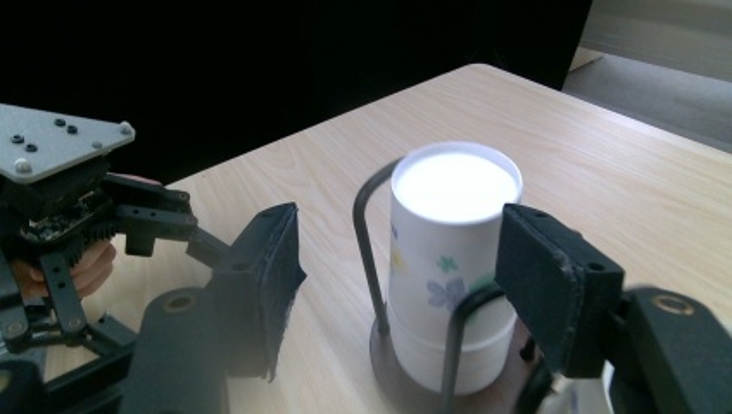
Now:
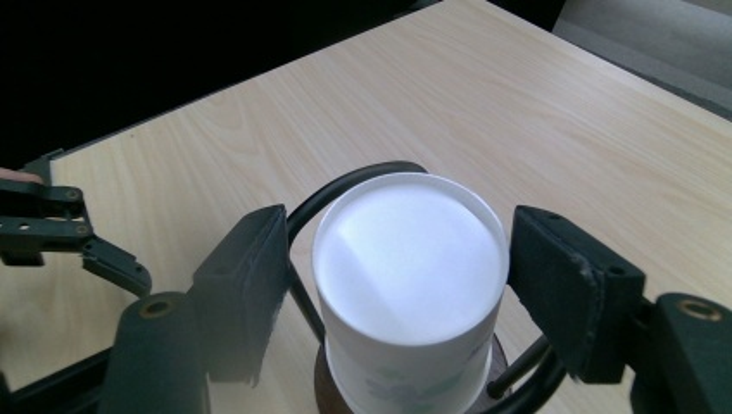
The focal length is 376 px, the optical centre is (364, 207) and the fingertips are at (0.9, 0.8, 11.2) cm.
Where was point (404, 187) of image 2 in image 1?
[434, 154]
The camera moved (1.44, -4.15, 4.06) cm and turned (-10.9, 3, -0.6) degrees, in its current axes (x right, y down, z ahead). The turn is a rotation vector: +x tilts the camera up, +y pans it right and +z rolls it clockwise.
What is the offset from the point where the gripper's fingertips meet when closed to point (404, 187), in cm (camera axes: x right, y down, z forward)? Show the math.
In image 1: (434, 154)
Lens distortion: small
With the camera's turn undone = (434, 154) rotated by (10.9, -3, 0.6) degrees = (417, 80)
Disparity in y = 80 − 187 = -107 px
Pixels from centre = 80 − 207 = -127 px
Depth = (focal length × move down − pixels from centre × move ahead) / disparity = (376 × (-4.15) − (-127) × 4.06) / (-107) = (-1560.4 − (-515.62)) / (-107) = -1044.78 / (-107) = 9.8 cm
Right of the camera = (x − centre x) × depth / focal length = (404 − 364) × 9.8 / 376 = 1.0 cm
Down from the camera = (y − centre y) × depth / focal length = (187 − 207) × 9.8 / 376 = -0.5 cm
From the fingertips = (right, down, depth) − fingertips = (1.0, -0.5, 9.8) − (0.9, 0.8, 11.2) = (0.1, -1.3, -1.4) cm
Between the fingers? maybe
